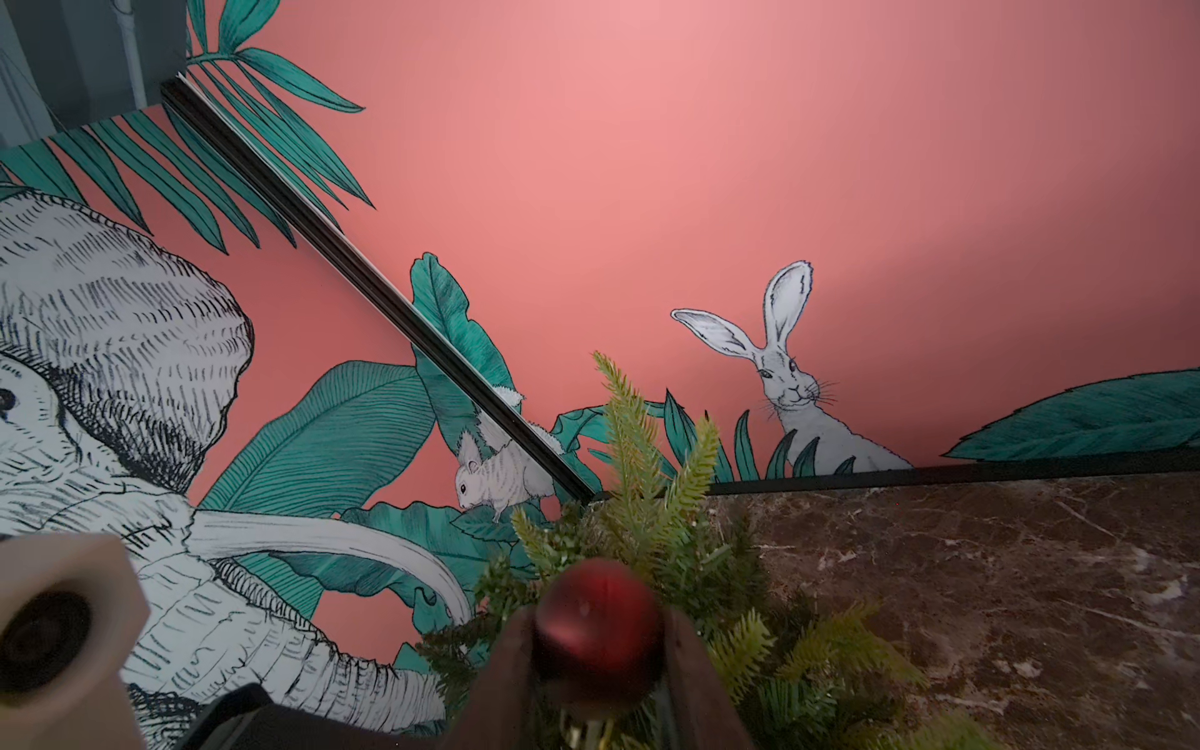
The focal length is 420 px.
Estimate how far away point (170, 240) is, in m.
0.578
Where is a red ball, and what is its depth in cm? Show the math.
Pixel: (597, 618)
Opposite edges: (535, 637), (663, 640)
Span in pixels = sqrt((663 - 535)^2 + (640 - 637)^2) = 128 px
Real span: about 2.5 cm
Depth = focal length * real span / span in pixels = 420 * 2.5 / 128 = 8.2 cm
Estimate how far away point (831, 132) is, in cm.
33.1
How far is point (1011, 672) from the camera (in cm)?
33.1
